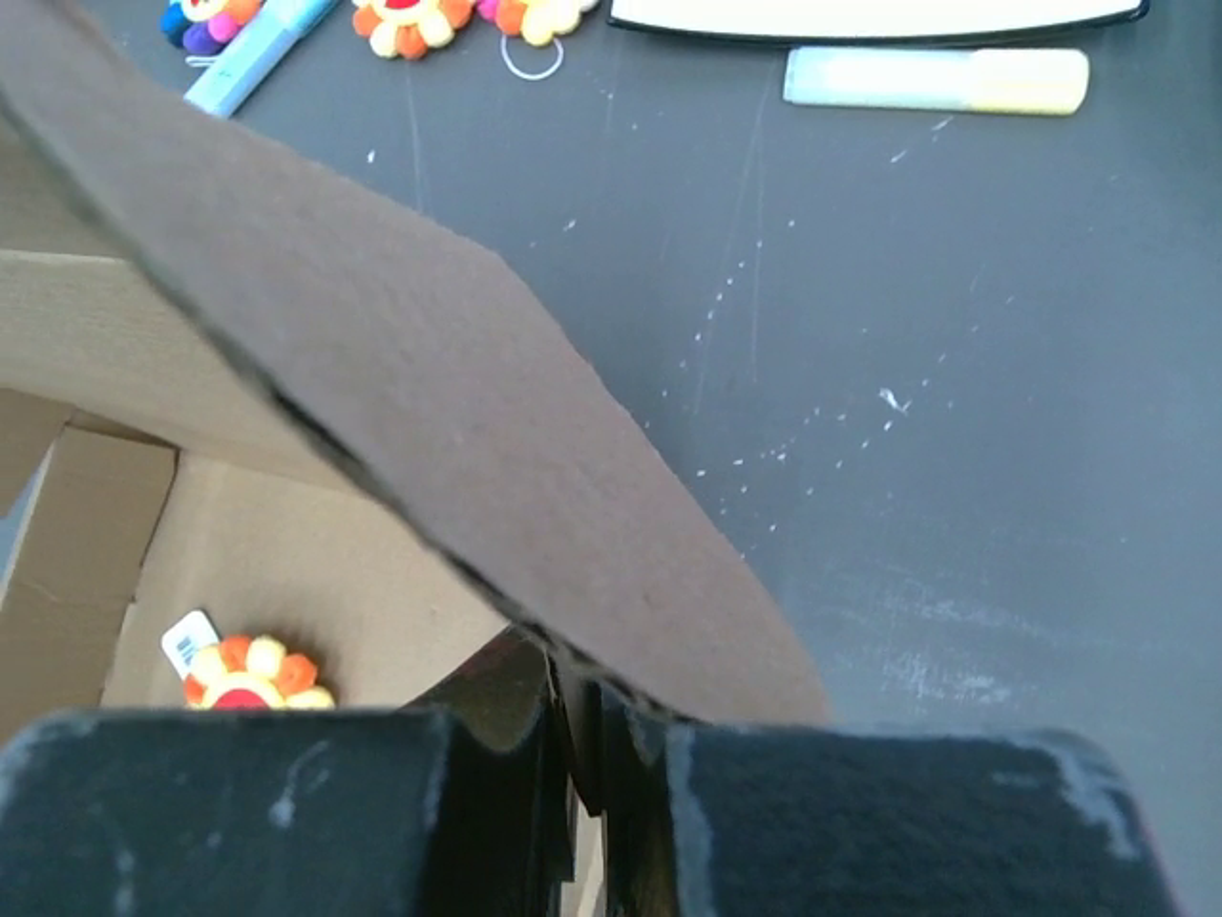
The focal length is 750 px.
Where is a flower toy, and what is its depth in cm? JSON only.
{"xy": [239, 673], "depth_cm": 31.6}
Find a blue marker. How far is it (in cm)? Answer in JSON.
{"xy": [264, 27], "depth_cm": 37.6}
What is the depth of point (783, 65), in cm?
33.2
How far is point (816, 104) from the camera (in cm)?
32.4
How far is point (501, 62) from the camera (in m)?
0.36
